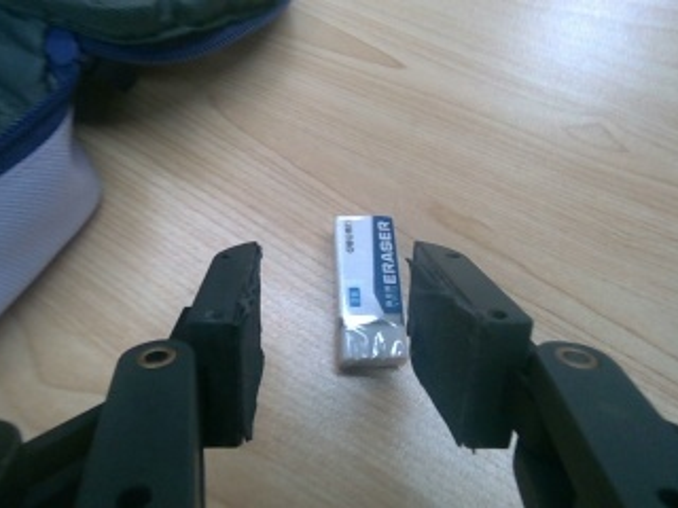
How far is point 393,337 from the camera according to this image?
0.124 metres

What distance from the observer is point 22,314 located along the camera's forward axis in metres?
0.130

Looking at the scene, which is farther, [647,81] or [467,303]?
[647,81]

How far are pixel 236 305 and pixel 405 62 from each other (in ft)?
0.466

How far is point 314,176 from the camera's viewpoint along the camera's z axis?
0.516ft

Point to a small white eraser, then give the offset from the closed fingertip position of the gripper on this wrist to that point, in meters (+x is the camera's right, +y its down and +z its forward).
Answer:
[367, 291], offset (0.010, 0.004, 0.016)

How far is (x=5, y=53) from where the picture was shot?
0.460 ft

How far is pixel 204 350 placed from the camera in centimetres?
7.1

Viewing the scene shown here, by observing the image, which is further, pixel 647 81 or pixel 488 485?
pixel 647 81

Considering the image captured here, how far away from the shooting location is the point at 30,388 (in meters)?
0.121

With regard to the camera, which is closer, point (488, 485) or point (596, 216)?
point (488, 485)

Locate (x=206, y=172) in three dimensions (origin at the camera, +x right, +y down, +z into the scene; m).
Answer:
(-0.046, -0.028, 0.155)

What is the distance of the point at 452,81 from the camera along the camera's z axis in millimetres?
180

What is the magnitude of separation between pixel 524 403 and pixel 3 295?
0.126 meters

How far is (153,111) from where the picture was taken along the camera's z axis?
165 millimetres

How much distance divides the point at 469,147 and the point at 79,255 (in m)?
0.136

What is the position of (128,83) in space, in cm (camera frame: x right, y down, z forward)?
(-7.8, -6.3, 16.4)

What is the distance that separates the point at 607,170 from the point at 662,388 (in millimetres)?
73
